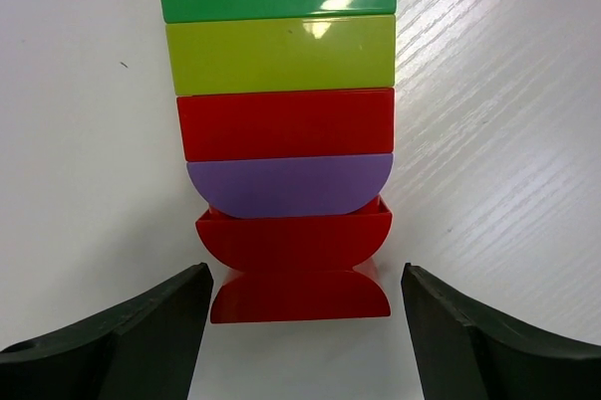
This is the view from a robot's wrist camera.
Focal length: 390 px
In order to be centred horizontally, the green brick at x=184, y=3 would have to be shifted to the right.
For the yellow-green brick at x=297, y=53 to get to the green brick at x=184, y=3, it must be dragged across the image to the left.
